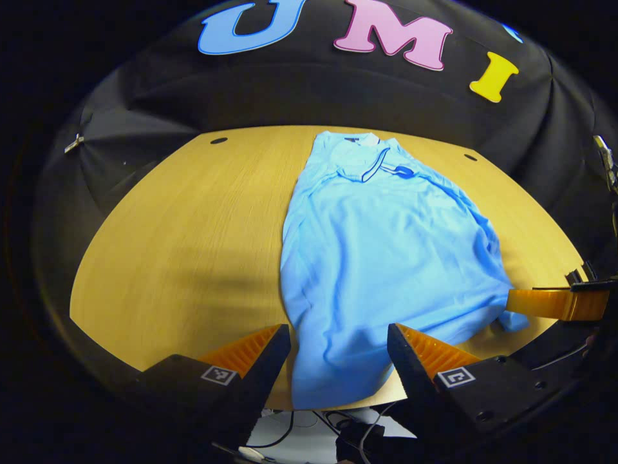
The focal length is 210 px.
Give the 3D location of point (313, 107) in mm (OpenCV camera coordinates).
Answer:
(-5, -429, 534)

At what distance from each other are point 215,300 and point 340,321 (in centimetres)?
11.7

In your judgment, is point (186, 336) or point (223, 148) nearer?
point (186, 336)

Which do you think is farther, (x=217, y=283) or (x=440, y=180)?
(x=440, y=180)

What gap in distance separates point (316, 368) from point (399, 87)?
73.1 cm

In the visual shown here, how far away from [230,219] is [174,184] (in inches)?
7.86

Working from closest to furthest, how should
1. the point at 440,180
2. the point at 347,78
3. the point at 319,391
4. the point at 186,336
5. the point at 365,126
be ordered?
the point at 319,391, the point at 186,336, the point at 440,180, the point at 347,78, the point at 365,126

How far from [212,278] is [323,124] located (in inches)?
24.32

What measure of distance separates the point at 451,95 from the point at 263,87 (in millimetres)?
599

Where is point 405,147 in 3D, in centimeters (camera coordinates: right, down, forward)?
(25.4, -26.7, 48.4)

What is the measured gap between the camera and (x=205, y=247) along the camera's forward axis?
0.223 m

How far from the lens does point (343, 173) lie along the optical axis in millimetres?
336

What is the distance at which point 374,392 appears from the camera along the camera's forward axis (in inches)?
4.22

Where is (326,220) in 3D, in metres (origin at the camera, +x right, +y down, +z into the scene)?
(0.021, -0.016, 0.254)

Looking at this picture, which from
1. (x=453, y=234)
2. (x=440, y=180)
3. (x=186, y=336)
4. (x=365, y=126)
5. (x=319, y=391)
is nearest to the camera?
(x=319, y=391)

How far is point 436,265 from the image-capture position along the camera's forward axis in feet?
0.640

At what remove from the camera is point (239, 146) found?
459 mm

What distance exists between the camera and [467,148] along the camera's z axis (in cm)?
60.0

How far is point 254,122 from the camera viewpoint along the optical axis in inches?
22.67

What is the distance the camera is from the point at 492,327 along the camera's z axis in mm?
130

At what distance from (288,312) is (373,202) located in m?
0.200

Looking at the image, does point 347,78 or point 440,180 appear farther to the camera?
point 347,78

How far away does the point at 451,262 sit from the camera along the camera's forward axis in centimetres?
19.6
